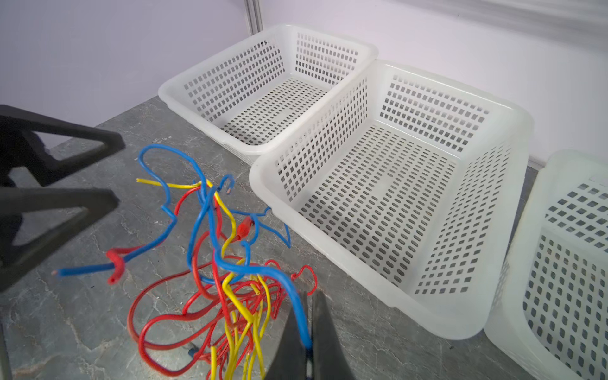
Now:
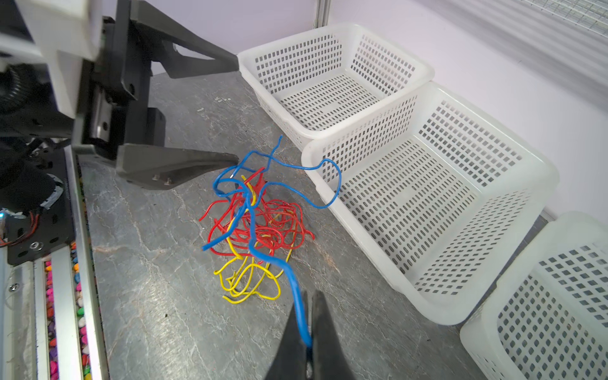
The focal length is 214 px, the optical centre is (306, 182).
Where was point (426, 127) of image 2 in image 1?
[385, 108]
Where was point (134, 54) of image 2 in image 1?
moved
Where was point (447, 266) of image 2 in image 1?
[447, 253]
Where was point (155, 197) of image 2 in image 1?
[93, 277]
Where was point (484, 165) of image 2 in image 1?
[454, 130]
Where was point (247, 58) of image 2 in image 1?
[174, 87]
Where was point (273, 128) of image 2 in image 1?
[224, 154]
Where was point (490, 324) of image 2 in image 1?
[517, 317]
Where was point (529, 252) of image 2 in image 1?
[531, 211]
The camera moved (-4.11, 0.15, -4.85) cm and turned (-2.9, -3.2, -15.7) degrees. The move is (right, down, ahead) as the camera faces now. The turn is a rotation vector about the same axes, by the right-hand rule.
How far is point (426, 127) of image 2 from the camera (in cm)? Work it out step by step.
In image 1: (385, 108)
Lens distortion: small
Without the rotation = (385, 108) rotated by (2.9, 3.2, 15.7) degrees = (420, 121)
Shift in x = 420 - 426 = -6 px, too small to triangulate
Depth by eye ~ 46.3 cm
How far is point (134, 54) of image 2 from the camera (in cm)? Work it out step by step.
In image 1: it moved, so can't triangulate
Depth by eye ~ 16.5 cm
